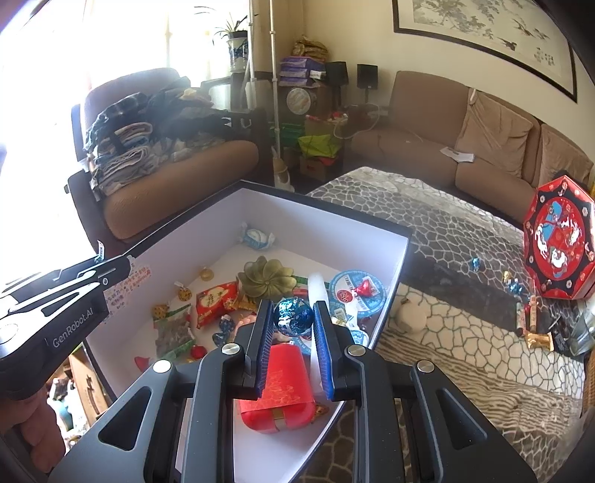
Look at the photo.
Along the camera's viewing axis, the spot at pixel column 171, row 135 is 32.2 in out.
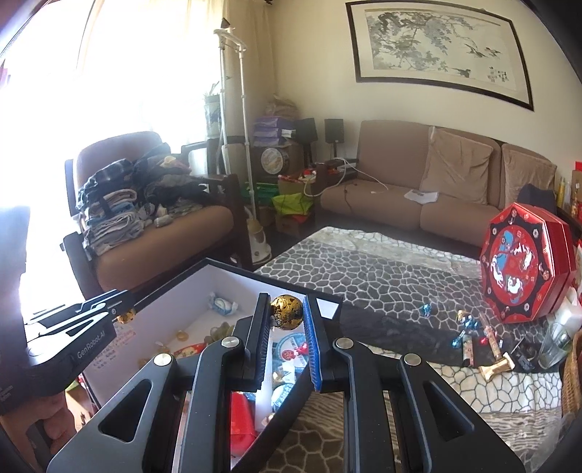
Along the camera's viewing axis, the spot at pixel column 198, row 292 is 16.7 in out.
